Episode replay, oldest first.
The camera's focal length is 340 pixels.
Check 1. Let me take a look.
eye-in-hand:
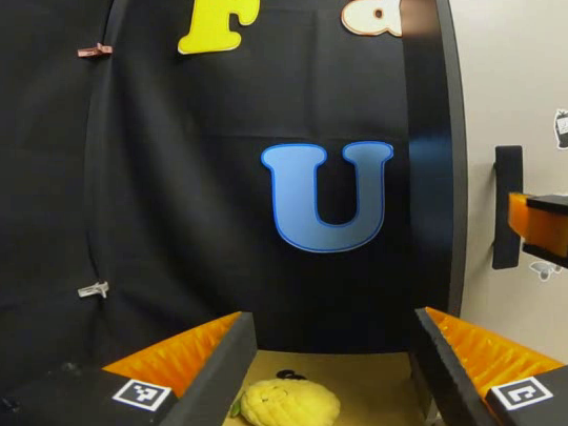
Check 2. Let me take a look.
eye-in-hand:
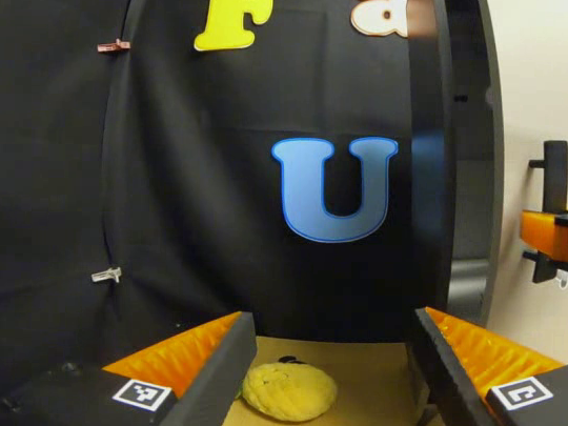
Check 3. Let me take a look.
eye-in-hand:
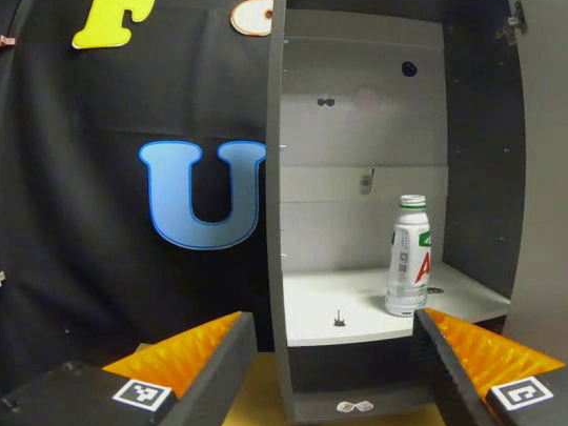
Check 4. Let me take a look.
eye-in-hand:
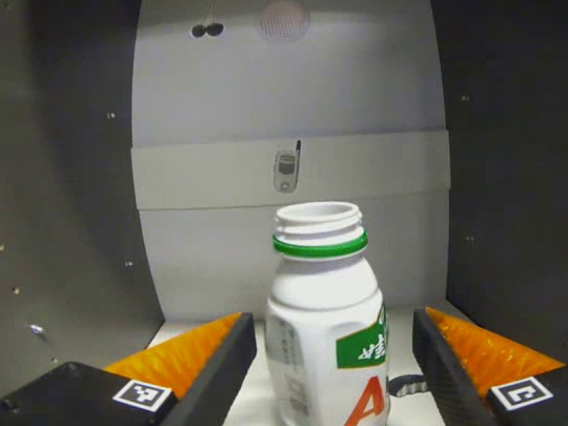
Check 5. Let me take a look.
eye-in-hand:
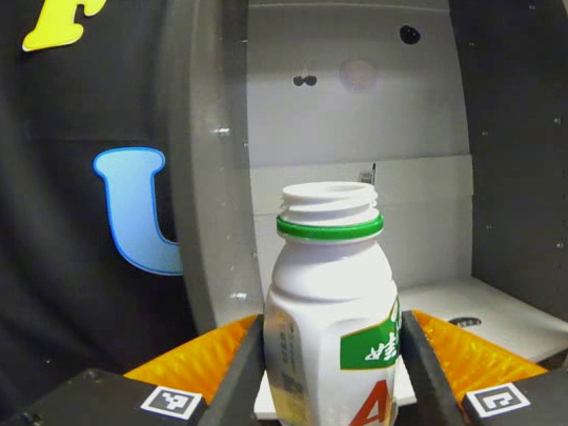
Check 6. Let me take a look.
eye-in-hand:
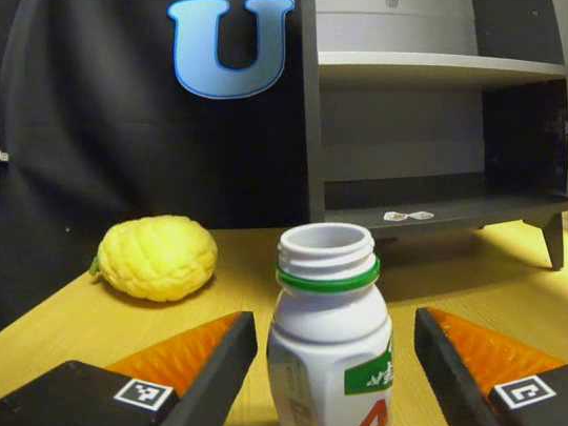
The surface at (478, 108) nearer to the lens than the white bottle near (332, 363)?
No.
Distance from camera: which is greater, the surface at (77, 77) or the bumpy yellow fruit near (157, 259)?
surface at (77, 77)
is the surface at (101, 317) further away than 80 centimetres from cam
No.
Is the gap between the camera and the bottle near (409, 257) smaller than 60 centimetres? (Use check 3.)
Yes.
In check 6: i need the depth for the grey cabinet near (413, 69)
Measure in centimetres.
30.7
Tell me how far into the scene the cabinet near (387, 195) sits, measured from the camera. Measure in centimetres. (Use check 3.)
62.4
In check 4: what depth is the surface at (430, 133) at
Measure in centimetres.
31.4
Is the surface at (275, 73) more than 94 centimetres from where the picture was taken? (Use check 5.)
No.
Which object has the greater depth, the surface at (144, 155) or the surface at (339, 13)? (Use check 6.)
surface at (144, 155)
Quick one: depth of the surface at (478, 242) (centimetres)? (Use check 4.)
27.5
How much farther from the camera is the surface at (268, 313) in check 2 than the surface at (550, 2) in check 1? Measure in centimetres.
66.2
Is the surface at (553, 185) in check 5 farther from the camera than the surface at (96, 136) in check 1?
No.
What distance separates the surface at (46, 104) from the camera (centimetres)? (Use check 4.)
18.9
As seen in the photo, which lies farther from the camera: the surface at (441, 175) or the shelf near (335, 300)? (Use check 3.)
surface at (441, 175)
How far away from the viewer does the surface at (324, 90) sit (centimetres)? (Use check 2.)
76.7
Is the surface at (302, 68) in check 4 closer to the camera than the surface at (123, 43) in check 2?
Yes.
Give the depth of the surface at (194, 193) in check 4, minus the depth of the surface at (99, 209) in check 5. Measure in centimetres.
-29.1
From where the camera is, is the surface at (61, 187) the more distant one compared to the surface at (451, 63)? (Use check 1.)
Yes.
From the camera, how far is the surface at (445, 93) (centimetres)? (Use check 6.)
51.6
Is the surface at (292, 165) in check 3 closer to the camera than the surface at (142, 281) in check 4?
No.
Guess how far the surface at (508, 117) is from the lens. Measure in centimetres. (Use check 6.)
43.7
